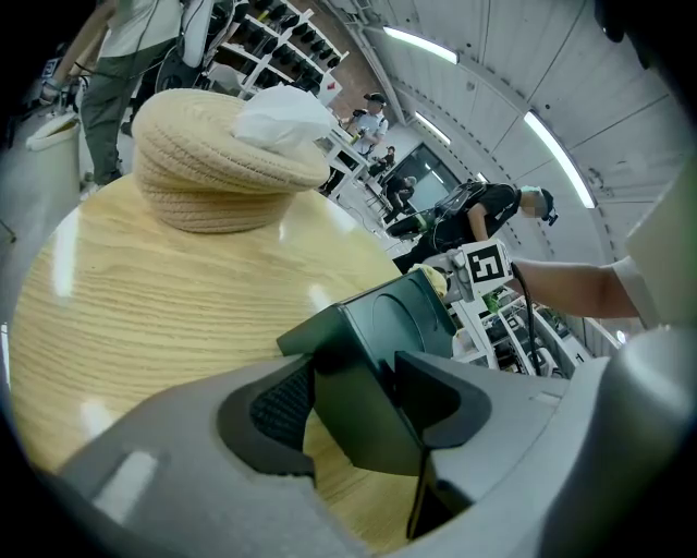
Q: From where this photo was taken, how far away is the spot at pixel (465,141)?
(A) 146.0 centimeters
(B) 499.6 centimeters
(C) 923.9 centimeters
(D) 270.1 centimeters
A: D
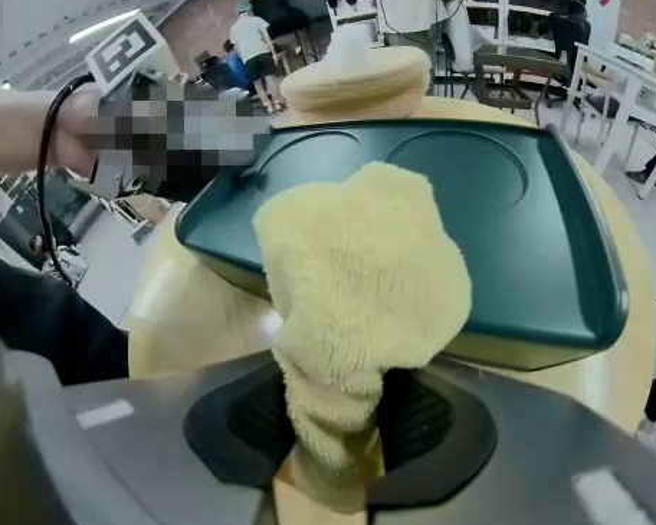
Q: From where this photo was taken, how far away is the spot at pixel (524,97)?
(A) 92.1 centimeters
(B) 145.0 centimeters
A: A
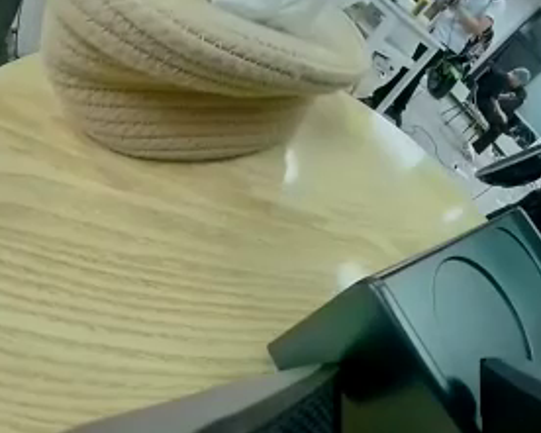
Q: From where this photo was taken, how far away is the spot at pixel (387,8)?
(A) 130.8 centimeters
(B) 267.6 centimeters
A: A
